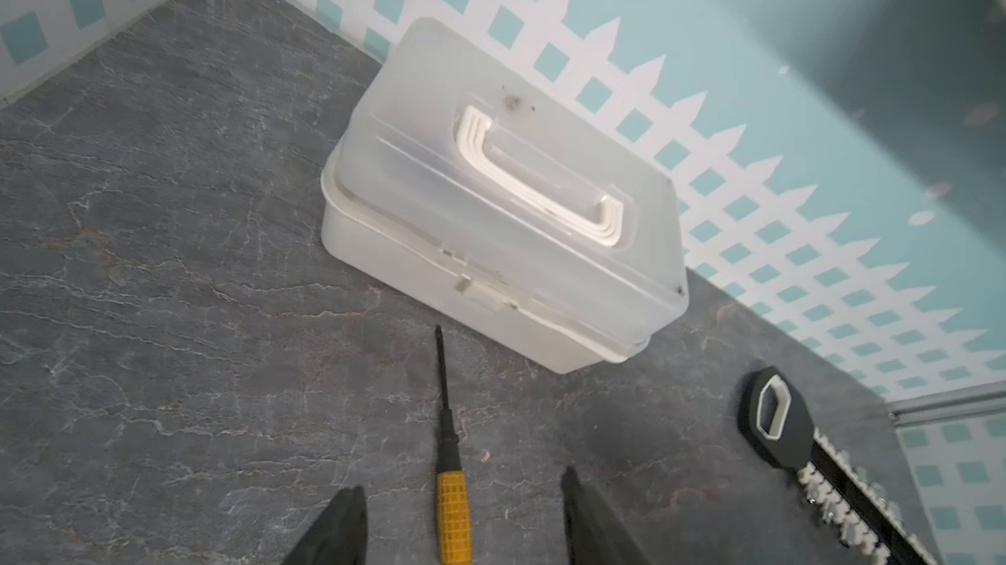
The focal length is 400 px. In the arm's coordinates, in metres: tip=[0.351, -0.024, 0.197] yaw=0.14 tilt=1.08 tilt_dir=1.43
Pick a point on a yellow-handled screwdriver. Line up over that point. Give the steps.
Yellow-handled screwdriver: pixel (455, 533)
Where the gripper would land: (318, 535)
Error right in the image ≈ 0.081 m
Error up in the image ≈ 0.002 m
Image right, in the arm's axes = (cos(yaw), sin(yaw)) = (cos(0.14), sin(0.14)) = (0.990, 0.140)
Image up, in the arm's axes = (-sin(yaw), cos(yaw)) = (-0.140, 0.990)
Move = error right × image right + error up × image up = 0.081 × (0.990, 0.140) + 0.002 × (-0.140, 0.990) = (0.080, 0.013) m
Target = tip + move = (0.351, -0.024) + (0.080, 0.013) = (0.431, -0.011) m
Length of the move = √(0.080² + 0.013²) = 0.081 m
Lined up to begin with (within 0.02 m)? 0.081 ≥ 0.02, so no
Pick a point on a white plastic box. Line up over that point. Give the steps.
White plastic box: pixel (491, 206)
Where the gripper would land: (318, 535)
Error right in the image ≈ 0.051 m
Error up in the image ≈ 0.159 m
Image right, in the arm's axes = (cos(yaw), sin(yaw)) = (cos(0.14), sin(0.14)) = (0.990, 0.140)
Image up, in the arm's axes = (-sin(yaw), cos(yaw)) = (-0.140, 0.990)
Move = error right × image right + error up × image up = 0.051 × (0.990, 0.140) + 0.159 × (-0.140, 0.990) = (0.028, 0.165) m
Target = tip + move = (0.351, -0.024) + (0.028, 0.165) = (0.379, 0.141) m
Length of the move = √(0.028² + 0.165²) = 0.167 m
Lined up to begin with (within 0.02 m)? 0.167 ≥ 0.02, so no
